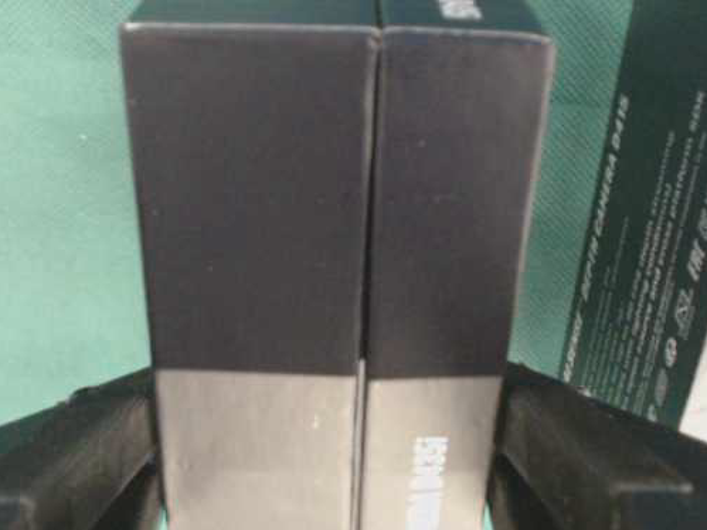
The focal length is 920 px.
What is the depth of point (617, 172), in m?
0.21
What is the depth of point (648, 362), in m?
0.17
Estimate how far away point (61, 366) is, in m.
0.27
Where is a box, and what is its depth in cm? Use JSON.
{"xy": [250, 92], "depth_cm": 10.4}
